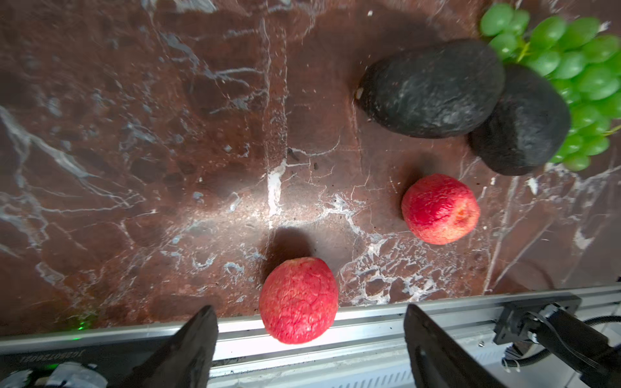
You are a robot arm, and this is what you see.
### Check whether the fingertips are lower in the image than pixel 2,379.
No.

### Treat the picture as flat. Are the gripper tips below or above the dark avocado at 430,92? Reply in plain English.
The gripper tips appear below the dark avocado at 430,92 in the picture.

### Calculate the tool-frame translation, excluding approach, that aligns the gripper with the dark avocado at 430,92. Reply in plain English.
Adjust 7.1 centimetres right and 8.0 centimetres up.

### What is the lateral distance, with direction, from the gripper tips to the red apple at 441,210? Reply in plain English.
That's 10.4 centimetres right.

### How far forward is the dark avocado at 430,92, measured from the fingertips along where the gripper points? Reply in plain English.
7.7 centimetres.

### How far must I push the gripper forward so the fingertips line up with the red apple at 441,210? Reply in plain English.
Roughly 8.5 centimetres.

